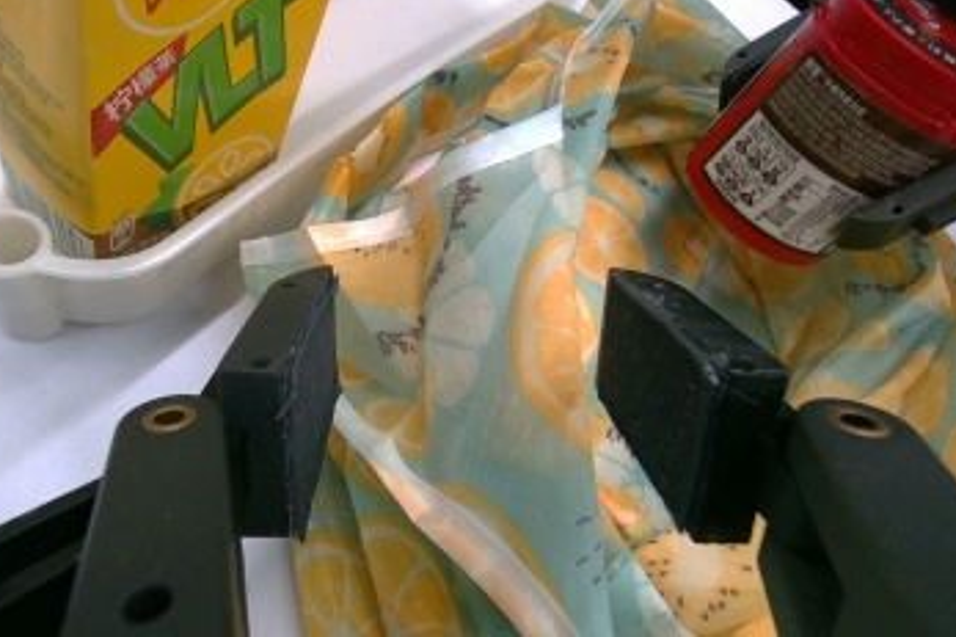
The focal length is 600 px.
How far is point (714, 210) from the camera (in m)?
0.222
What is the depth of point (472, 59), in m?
0.220
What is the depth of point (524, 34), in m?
0.240
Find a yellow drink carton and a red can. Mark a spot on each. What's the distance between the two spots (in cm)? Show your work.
Yellow drink carton: at (141, 67), depth ≈ 11.4 cm
Red can: at (863, 108), depth ≈ 17.7 cm
Offset across the image ≈ 18.7 cm
Depth offset = 17.7 − 11.4 = 6.3 cm
Total distance = √(offset across the image² + depth offset²) = √(18.7² + 6.3²) = 19.7 cm
